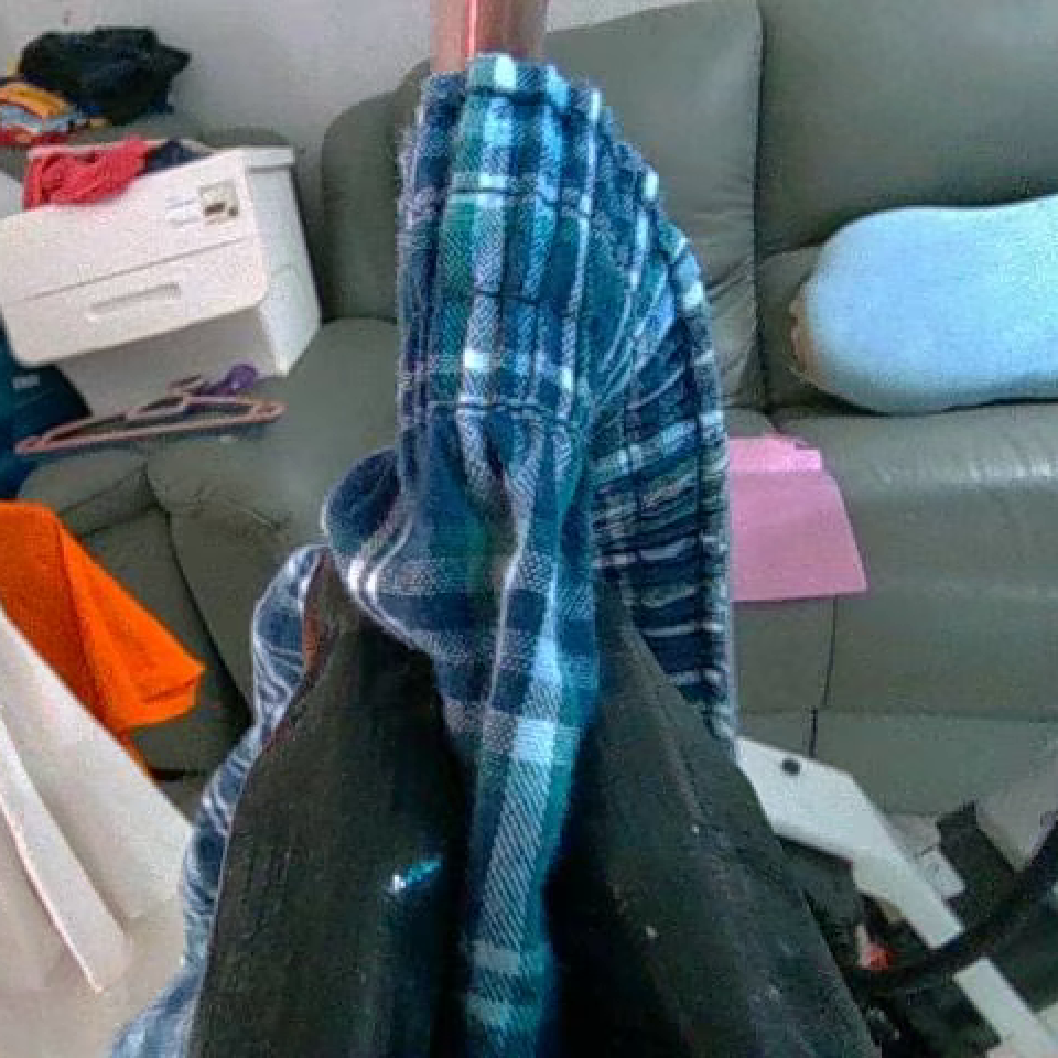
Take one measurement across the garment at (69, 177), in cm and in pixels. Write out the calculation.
Physical size: about 15.5 cm
Opposite edges: (26, 184), (143, 165)
Size in pixels = sqrt((143 - 26)^2 + (184 - 165)^2) = 119 px
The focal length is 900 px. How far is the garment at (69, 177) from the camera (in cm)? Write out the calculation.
Depth = focal length * physical size / size in pixels = 900 * 15.5 / 119 = 117.2 cm
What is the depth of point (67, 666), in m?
0.709
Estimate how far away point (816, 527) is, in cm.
94.0
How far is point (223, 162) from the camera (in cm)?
113.7
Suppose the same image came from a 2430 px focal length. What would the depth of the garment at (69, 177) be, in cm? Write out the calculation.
Depth = focal length * physical size / size in pixels = 2430 * 15.5 / 119 = 316.5 cm
